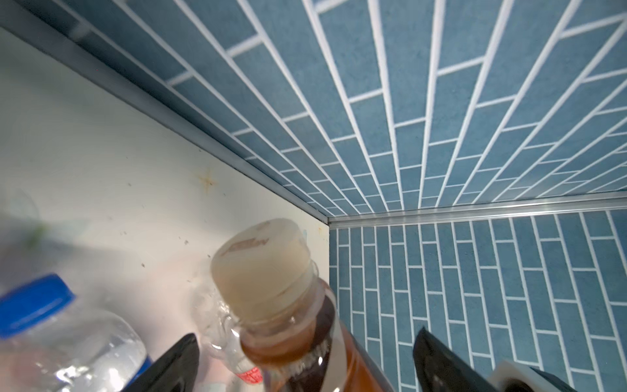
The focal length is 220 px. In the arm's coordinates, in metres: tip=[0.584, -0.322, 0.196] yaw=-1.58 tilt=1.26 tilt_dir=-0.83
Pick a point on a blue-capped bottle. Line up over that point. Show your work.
Blue-capped bottle: at (86, 362)
Spot straight below the gripper: (303, 341)
Offset right in the picture: about -0.012 m
Offset up in the picture: about -0.021 m
Picture right, in the arm's axes = (cos(yaw), sin(yaw)) = (cos(-1.58), sin(-1.58)) = (-0.009, -1.000)
Picture up, in the arm's axes = (-sin(yaw), cos(yaw)) = (1.000, -0.009)
Move = offset right * picture right + offset up * picture up = -0.012 * (-0.009, -1.000) + (-0.021) * (1.000, -0.009) = (-0.021, 0.012) m
Target = tip + move = (0.584, -0.322) + (-0.021, 0.012) = (0.563, -0.310) m
Distance to move = sqrt((-0.021)^2 + 0.012^2) = 0.024 m
Lined up before moving (within 0.02 m)? 0.024 >= 0.02, so no
